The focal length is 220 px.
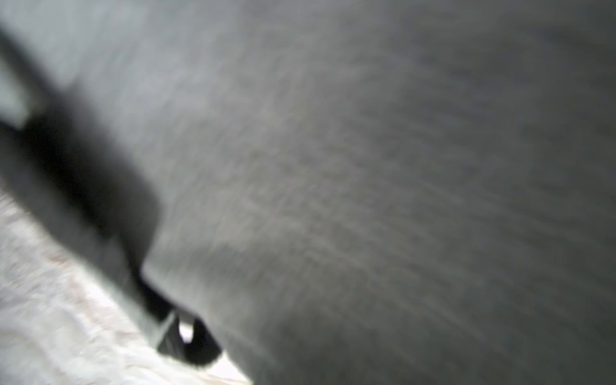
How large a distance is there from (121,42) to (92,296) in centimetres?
15.5

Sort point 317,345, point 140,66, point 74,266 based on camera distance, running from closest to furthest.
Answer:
point 317,345 < point 140,66 < point 74,266

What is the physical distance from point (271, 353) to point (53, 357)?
20.6cm

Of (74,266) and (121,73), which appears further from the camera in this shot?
(74,266)

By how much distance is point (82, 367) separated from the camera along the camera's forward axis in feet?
0.533

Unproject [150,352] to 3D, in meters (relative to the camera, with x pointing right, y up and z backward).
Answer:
(-0.095, -0.095, -0.135)

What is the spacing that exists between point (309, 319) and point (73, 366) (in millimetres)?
217

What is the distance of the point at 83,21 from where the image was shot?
0.109 meters

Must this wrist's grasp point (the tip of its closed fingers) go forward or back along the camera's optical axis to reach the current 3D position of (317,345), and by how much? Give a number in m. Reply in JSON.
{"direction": "back", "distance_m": 0.028}

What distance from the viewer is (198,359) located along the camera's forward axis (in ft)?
0.409

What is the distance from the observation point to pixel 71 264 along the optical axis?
0.154 m

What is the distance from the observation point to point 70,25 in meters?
0.112

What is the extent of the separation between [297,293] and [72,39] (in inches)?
6.70

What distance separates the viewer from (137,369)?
0.142 m

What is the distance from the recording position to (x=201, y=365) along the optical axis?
123 millimetres

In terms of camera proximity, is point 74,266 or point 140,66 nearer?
point 140,66

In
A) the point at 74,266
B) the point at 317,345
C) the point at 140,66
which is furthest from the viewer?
the point at 74,266

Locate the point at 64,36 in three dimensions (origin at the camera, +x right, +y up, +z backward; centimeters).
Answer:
(-12.7, 7.7, -11.5)

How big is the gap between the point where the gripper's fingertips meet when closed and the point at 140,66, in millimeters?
129

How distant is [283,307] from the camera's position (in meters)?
0.106

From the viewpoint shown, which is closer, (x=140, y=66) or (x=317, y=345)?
(x=317, y=345)

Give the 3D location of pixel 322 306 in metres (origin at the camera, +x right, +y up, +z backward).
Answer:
(0.010, -0.051, -0.102)

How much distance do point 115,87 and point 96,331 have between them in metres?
0.158

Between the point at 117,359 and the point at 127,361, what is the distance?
10 mm

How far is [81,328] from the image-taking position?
0.158 meters

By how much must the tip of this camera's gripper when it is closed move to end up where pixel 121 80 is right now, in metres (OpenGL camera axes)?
(-0.088, 0.101, -0.009)
